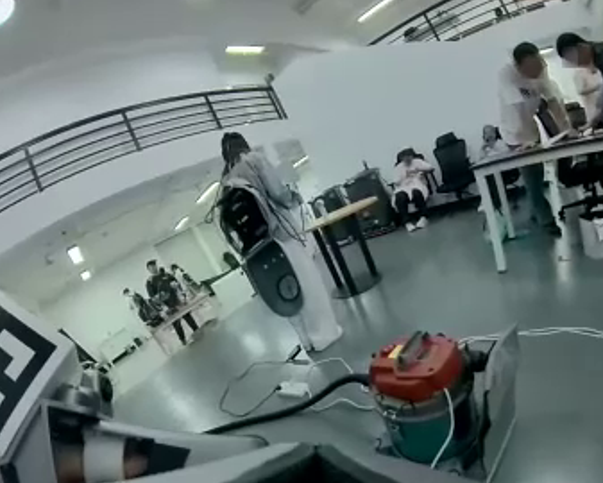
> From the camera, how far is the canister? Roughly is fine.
2 ft
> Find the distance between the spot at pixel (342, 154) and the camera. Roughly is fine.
16 ft
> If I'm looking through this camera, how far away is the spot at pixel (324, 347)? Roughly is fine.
6 ft
